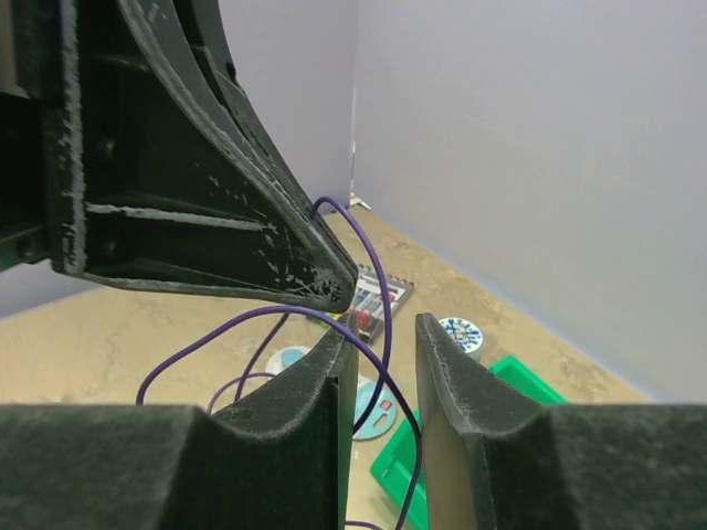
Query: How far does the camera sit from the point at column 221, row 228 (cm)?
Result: 14.7
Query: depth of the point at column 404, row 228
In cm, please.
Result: 85.0
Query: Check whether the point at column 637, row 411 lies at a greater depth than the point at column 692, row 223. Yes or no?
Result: No
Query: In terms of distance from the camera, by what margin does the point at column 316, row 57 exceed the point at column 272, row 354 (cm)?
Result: 17.7
